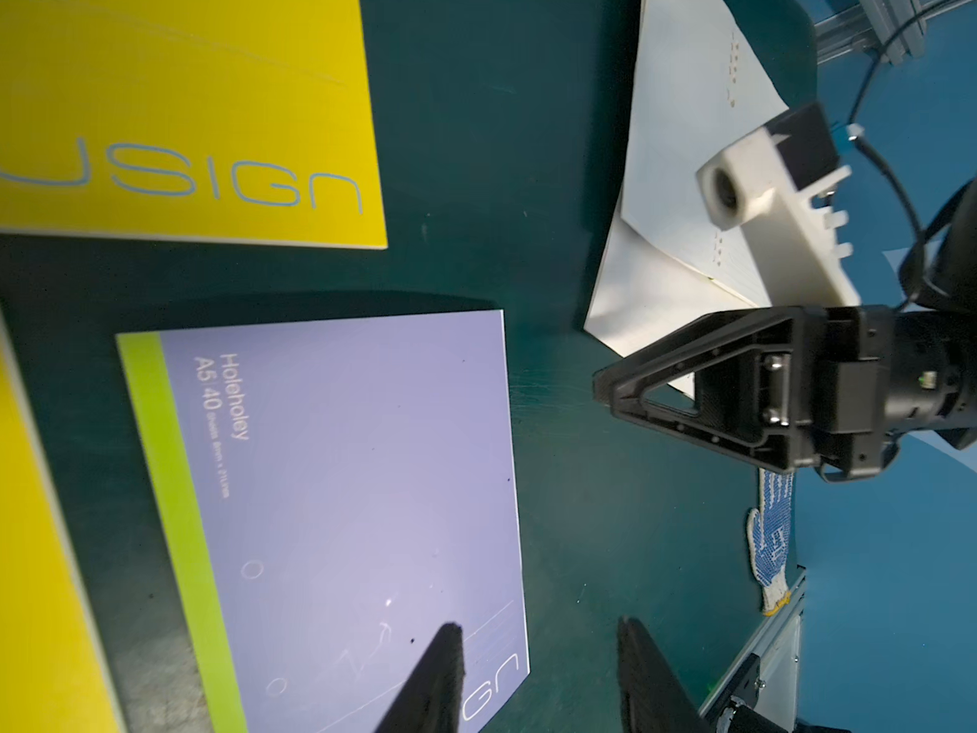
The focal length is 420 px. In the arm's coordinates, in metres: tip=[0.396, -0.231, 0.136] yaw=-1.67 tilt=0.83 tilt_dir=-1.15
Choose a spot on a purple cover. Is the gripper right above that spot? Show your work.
Purple cover: at (352, 490)
Going straight down, the gripper lands at: (355, 489)
Error right in the picture ≈ -0.001 m
Error up in the picture ≈ 0.000 m
Picture right, in the arm's axes = (cos(yaw), sin(yaw)) = (cos(-1.67), sin(-1.67)) = (-0.099, -0.995)
Picture up, in the arm's axes = (-sin(yaw), cos(yaw)) = (0.995, -0.099)
Move = error right × picture right + error up × picture up = -0.001 × (-0.099, -0.995) + 0.000 × (0.995, -0.099) = (0.000, 0.001) m
Goal = tip + move = (0.396, -0.231) + (0.000, 0.001) = (0.396, -0.230) m
Distance to move = √(0.000² + 0.001²) = 0.001 m
Lined up (within 0.02 m)? 0.001 < 0.02, so yes
